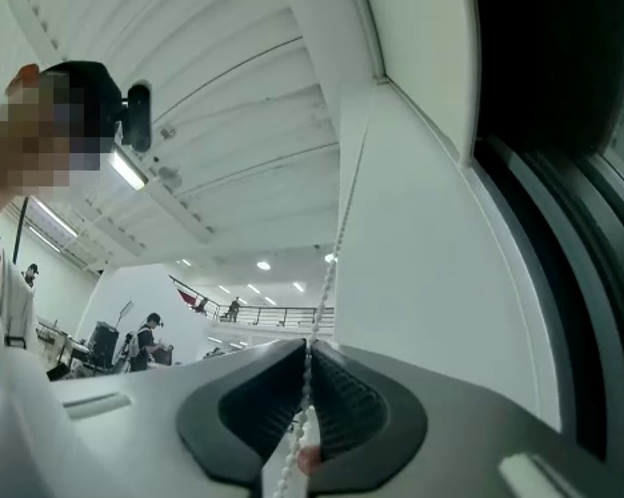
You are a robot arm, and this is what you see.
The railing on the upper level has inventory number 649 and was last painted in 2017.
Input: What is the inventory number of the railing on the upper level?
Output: 649
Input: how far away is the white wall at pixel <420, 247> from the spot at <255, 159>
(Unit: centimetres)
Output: 152.4
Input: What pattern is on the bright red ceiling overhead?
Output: The ceiling is not red; it is white, with ridges running across it.
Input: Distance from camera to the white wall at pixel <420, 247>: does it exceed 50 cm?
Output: No
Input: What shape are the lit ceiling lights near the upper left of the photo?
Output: They are long, narrow rectangles.
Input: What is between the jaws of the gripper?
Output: A white beaded chain
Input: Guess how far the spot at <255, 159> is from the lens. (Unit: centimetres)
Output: 145.8
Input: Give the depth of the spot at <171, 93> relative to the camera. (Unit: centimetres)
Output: 100.4
